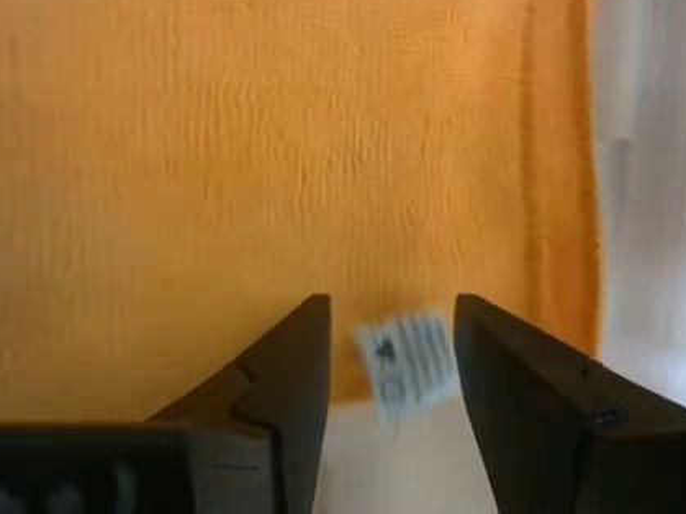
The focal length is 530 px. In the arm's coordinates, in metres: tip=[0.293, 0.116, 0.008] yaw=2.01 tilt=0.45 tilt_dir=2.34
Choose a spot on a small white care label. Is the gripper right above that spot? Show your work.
Small white care label: pixel (406, 364)
Where the gripper would land: (351, 283)
Offset right in the picture ≈ 0.005 m
Offset up in the picture ≈ -0.013 m
Picture right, in the arm's axes = (cos(yaw), sin(yaw)) = (cos(2.01), sin(2.01)) = (-0.425, 0.905)
Picture up, in the arm's axes = (-sin(yaw), cos(yaw)) = (-0.905, -0.425)
Move = offset right * picture right + offset up * picture up = 0.005 * (-0.425, 0.905) + (-0.013) * (-0.905, -0.425) = (0.010, 0.010) m
New position = tip + move = (0.293, 0.116) + (0.010, 0.010) = (0.303, 0.126) m
Length of the move = sqrt(0.010^2 + 0.010^2) = 0.014 m
Lined up (within 0.02 m)? 0.014 < 0.02, so yes
